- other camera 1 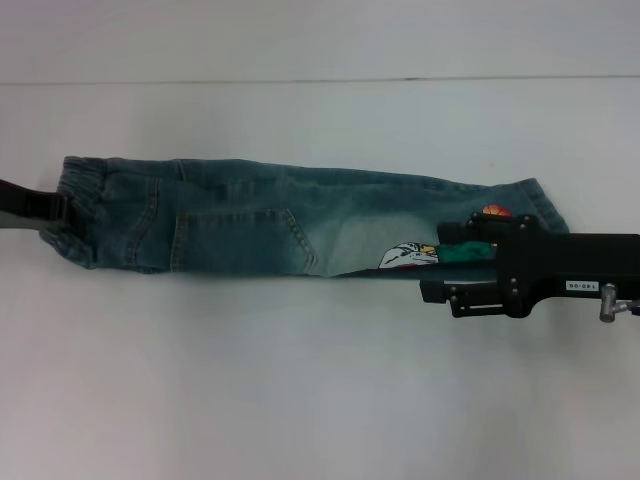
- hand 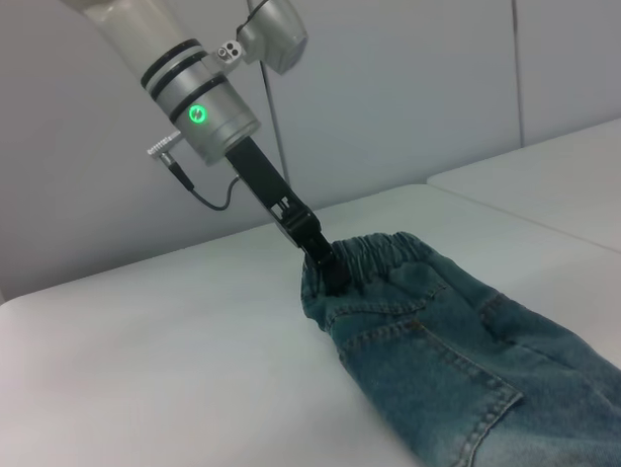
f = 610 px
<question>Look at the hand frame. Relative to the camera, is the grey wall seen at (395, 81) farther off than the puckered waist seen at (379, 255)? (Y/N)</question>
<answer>Y</answer>
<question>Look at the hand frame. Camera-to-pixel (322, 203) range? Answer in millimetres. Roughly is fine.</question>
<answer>861 mm</answer>
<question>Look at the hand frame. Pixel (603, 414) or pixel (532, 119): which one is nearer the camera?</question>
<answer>Pixel (603, 414)</answer>
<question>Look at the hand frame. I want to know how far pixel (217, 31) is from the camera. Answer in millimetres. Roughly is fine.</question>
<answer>740 mm</answer>
